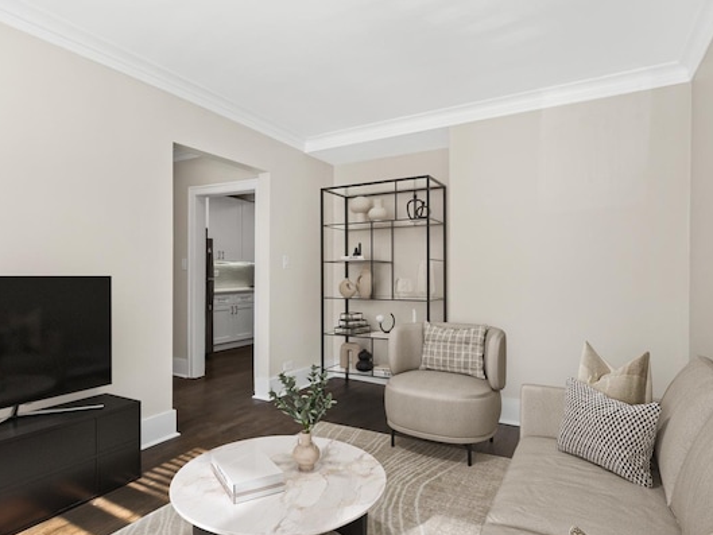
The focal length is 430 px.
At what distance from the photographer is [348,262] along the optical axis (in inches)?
190

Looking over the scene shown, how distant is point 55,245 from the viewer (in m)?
2.59

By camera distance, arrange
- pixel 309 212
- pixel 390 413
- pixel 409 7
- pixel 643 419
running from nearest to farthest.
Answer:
pixel 643 419, pixel 409 7, pixel 390 413, pixel 309 212

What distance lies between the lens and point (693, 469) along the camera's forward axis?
50.7 inches

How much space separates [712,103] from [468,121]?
170cm

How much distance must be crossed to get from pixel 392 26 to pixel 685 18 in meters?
1.62

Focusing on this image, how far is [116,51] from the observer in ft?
9.22

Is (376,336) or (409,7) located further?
(376,336)

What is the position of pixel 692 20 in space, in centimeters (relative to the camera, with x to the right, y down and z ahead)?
(188, -138, 234)

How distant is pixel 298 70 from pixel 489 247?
6.60ft

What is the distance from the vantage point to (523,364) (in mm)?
3435

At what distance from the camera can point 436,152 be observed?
4459mm

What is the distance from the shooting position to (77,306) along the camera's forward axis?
8.13ft

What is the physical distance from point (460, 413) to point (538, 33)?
2350mm

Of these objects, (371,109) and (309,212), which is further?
(309,212)

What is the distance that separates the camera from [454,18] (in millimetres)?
2393

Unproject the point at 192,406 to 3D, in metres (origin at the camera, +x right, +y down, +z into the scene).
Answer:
(-1.47, 1.25, 3.95)

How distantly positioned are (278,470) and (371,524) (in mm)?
695

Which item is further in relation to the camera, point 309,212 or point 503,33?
point 309,212

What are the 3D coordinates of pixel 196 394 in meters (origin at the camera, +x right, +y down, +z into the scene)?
(-1.58, 1.25, 4.34)

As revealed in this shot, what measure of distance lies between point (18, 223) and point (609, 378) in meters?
3.14

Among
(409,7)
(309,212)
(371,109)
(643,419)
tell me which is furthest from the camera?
(309,212)

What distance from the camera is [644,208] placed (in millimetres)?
3008
